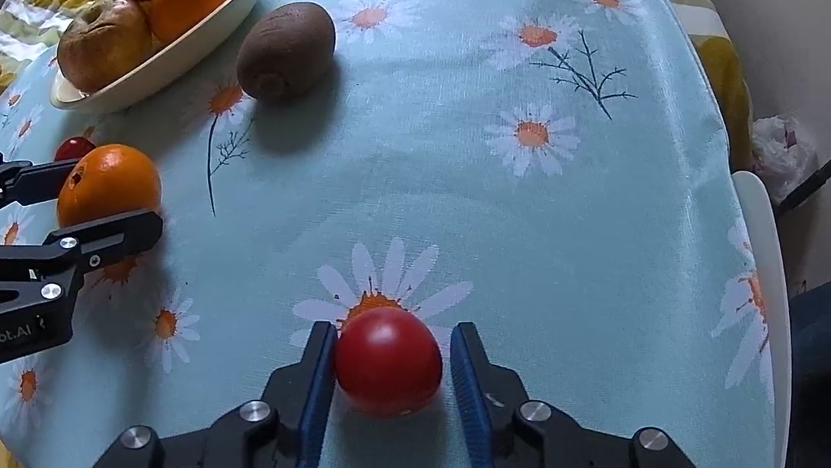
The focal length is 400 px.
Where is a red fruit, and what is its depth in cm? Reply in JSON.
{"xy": [387, 355], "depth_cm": 10.5}
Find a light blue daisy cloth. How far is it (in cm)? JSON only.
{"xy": [511, 157], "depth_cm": 15.7}
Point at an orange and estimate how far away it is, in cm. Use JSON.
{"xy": [114, 180], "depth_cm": 13.6}
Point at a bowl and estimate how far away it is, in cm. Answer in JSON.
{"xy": [180, 56], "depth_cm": 19.7}
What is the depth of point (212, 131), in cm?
19.5
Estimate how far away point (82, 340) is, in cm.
15.1
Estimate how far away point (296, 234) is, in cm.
15.7
